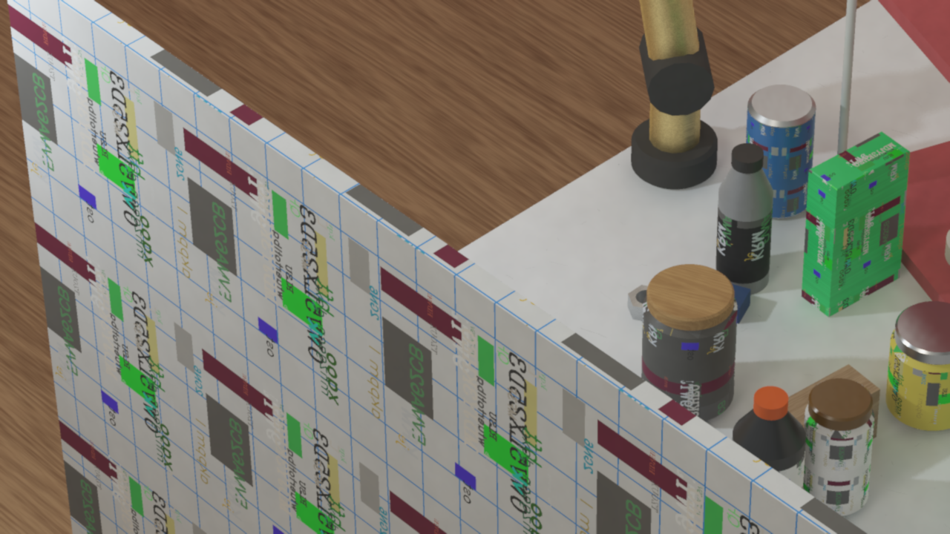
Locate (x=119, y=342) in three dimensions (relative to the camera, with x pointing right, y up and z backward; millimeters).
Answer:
(-302, -64, -3058)

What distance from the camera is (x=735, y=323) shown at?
326.6 centimetres

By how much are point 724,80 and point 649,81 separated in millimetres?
1422

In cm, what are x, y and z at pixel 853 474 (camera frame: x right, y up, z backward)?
(33.4, -18.3, -317.9)

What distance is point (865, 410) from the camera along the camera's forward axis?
3145 mm

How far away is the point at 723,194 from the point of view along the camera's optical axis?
11.117 ft

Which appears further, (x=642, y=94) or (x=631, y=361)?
(x=642, y=94)

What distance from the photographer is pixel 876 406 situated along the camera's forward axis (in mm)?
3269

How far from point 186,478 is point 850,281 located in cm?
70.7

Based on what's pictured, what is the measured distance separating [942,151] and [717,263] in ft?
0.961

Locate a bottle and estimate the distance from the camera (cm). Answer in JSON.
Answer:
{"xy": [745, 220], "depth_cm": 338.8}

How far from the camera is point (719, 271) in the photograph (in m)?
3.446

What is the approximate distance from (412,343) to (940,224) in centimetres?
95.9

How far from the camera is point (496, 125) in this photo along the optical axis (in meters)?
4.829

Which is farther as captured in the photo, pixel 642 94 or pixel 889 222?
pixel 642 94

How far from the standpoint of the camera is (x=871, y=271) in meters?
3.426

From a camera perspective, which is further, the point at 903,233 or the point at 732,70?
the point at 732,70

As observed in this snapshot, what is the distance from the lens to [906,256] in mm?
3467
